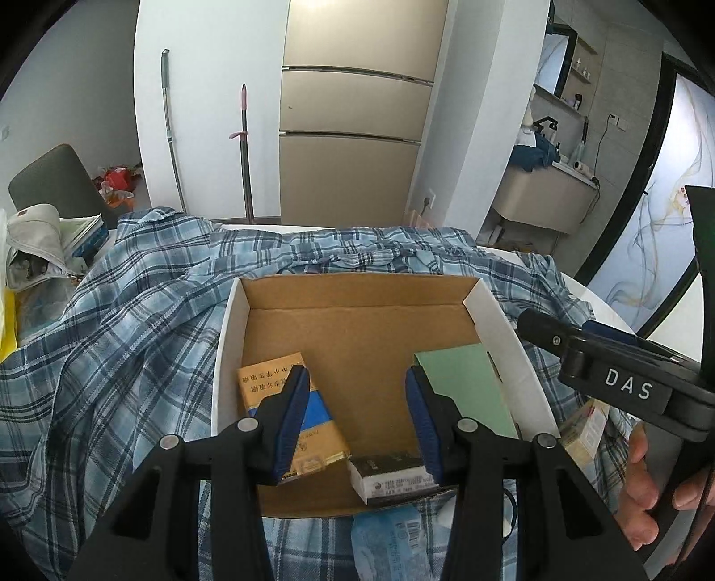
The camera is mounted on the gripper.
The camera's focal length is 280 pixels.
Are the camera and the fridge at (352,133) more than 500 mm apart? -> Yes
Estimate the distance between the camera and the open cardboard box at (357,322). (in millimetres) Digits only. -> 253
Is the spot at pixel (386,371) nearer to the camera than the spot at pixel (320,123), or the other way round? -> spot at pixel (386,371)
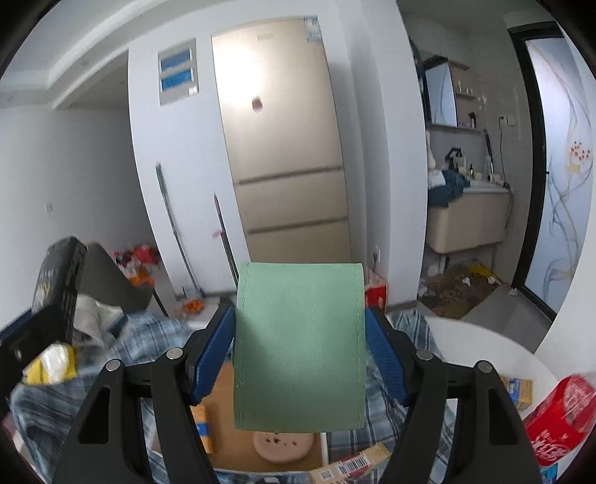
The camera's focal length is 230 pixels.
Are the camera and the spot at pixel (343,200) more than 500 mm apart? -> Yes
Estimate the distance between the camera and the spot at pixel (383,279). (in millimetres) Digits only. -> 1409
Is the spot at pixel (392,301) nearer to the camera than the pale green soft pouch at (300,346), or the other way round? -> pale green soft pouch at (300,346)
